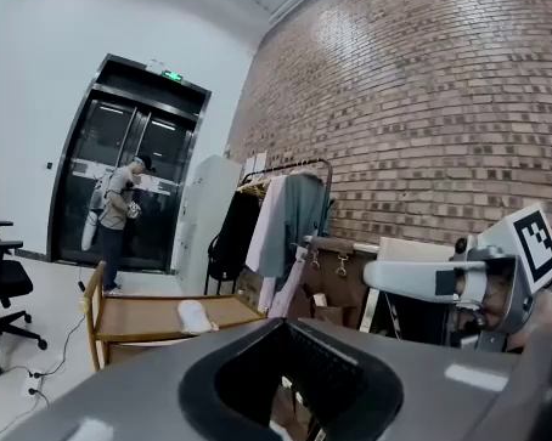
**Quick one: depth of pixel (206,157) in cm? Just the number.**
305.7

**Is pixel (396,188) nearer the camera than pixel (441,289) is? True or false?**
False.

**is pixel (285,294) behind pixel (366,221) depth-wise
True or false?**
False.

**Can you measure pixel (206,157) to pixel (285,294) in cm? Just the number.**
294.1

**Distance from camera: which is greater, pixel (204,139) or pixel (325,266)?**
pixel (204,139)

